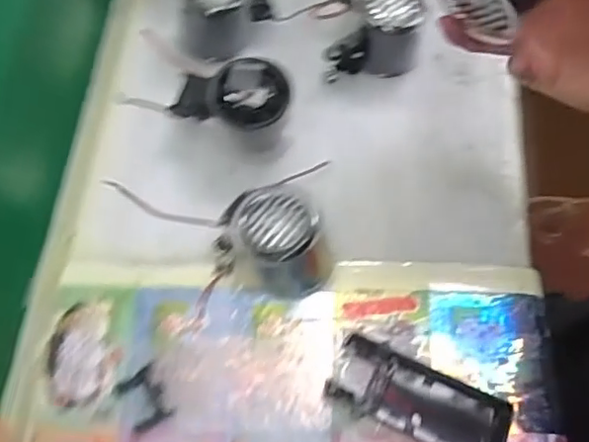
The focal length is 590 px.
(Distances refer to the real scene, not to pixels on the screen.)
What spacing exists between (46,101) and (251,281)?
136.5 centimetres

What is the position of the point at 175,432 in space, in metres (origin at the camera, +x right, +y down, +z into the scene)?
(-0.073, 0.131, 0.371)

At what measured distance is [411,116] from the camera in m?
0.458

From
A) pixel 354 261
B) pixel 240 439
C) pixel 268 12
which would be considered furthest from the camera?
pixel 268 12

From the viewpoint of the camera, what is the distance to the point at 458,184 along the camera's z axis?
43.8 cm

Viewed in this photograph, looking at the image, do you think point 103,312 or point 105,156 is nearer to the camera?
point 103,312

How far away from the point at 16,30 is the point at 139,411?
129.9 centimetres

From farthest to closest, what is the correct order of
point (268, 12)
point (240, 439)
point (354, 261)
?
point (268, 12) → point (354, 261) → point (240, 439)

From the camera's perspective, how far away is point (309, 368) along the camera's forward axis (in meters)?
0.385

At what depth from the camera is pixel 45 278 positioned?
0.431 metres

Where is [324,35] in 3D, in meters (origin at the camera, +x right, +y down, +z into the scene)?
(0.025, -0.152, 0.478)

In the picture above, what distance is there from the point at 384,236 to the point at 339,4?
0.195 m

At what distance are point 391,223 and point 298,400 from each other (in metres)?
0.140

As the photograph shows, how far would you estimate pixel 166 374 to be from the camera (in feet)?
1.271

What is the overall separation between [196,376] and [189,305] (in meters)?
0.047

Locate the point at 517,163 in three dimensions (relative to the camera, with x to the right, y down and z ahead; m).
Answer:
(0.168, -0.043, 0.439)

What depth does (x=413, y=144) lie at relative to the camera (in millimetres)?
448

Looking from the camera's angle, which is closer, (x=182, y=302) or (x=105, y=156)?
(x=182, y=302)

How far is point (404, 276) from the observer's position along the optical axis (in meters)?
0.405

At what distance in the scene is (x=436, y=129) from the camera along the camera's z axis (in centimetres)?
45.4

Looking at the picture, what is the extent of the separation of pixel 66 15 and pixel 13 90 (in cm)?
23.0

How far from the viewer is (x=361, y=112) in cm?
45.3

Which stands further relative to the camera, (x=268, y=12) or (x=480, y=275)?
(x=268, y=12)
